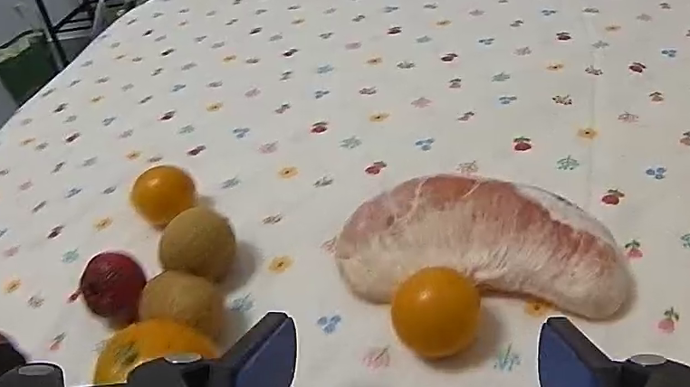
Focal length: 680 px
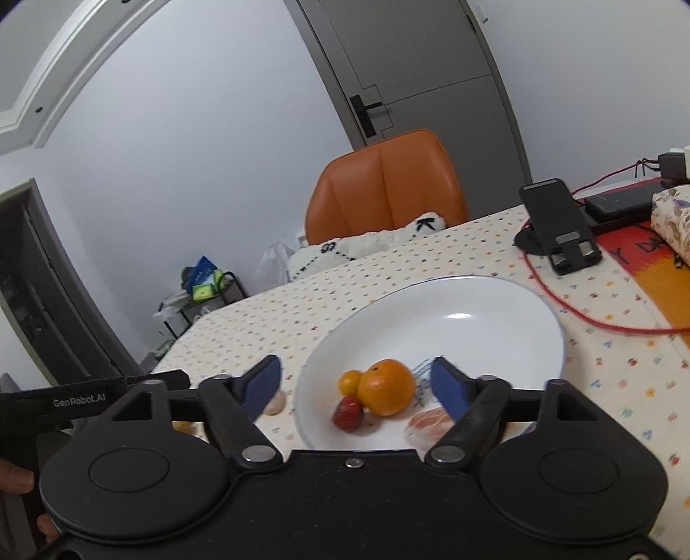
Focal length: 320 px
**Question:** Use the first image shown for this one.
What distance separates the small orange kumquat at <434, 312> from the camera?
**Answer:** 17.5 centimetres

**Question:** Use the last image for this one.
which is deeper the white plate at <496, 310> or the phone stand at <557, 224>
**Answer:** The phone stand

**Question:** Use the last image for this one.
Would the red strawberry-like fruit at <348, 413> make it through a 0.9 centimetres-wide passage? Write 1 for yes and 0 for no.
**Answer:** 0

